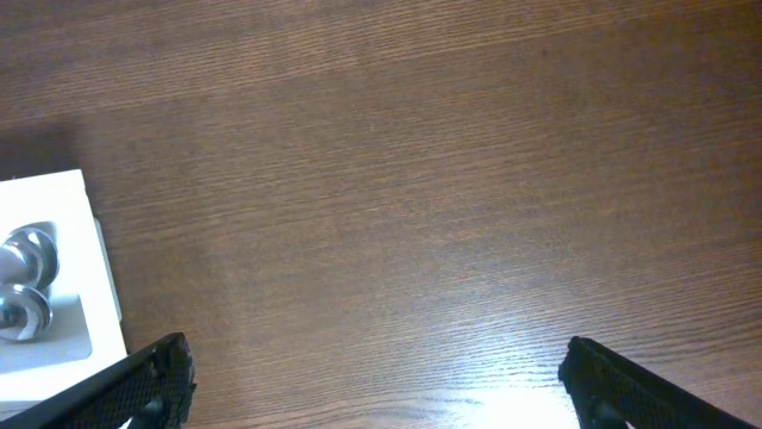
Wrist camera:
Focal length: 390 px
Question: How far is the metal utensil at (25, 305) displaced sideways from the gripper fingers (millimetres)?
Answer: Left: 229 mm.

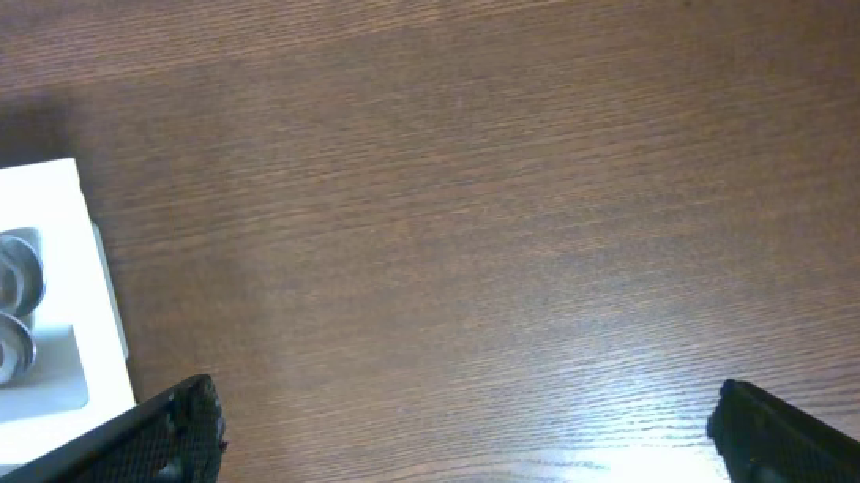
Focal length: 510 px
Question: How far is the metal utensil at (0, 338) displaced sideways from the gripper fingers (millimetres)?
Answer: Left: 229 mm.

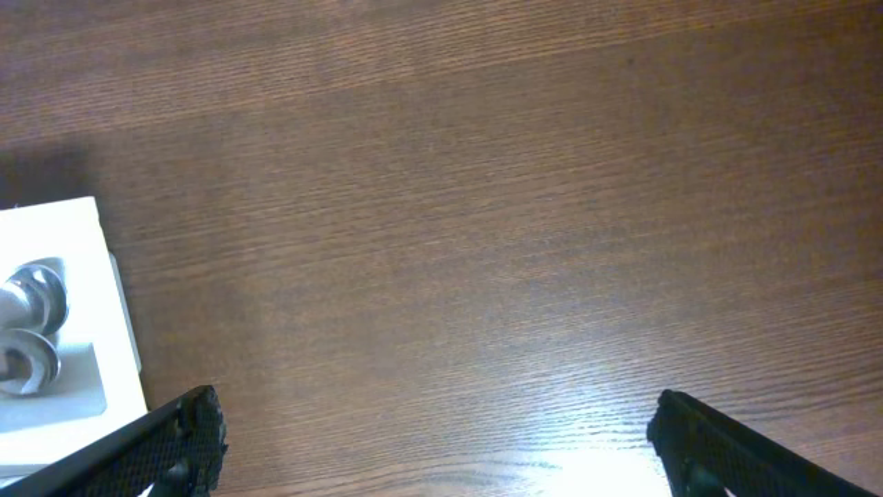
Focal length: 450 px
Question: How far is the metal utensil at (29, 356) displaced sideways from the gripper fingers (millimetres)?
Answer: Left: 229 mm.

